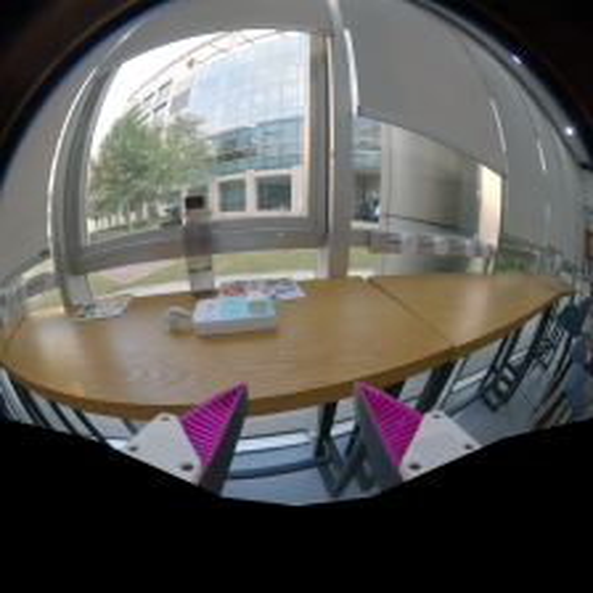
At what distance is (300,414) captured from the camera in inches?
43.74

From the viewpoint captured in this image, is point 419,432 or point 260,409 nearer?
point 419,432

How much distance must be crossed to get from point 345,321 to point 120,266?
682 millimetres

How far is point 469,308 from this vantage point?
50.0 cm

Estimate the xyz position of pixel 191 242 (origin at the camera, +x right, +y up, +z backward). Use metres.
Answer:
(-0.250, 0.128, -0.502)

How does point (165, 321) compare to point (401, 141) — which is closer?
point (165, 321)

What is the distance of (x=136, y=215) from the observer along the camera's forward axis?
1.863 ft

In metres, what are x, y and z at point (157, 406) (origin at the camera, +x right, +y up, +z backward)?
(-0.189, -0.150, -0.244)

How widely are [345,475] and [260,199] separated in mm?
981

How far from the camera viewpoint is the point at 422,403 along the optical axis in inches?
19.74

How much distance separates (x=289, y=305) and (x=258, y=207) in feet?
1.11

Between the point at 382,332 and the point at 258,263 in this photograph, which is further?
the point at 258,263

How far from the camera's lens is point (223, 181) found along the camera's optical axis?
0.61 m

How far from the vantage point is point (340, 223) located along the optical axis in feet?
2.11

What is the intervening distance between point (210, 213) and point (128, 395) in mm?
557

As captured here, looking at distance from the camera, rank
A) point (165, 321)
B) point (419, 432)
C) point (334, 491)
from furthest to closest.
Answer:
point (334, 491) → point (165, 321) → point (419, 432)

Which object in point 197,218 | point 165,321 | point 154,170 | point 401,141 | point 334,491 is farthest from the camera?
point 334,491

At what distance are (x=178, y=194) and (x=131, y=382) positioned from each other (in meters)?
0.55

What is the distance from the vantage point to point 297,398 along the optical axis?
29.2 cm

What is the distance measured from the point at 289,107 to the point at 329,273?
562mm

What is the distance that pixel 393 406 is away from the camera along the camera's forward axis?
111 mm

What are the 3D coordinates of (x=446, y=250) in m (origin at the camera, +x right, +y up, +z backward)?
(0.613, 0.188, -0.796)

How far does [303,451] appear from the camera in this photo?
1.04 metres
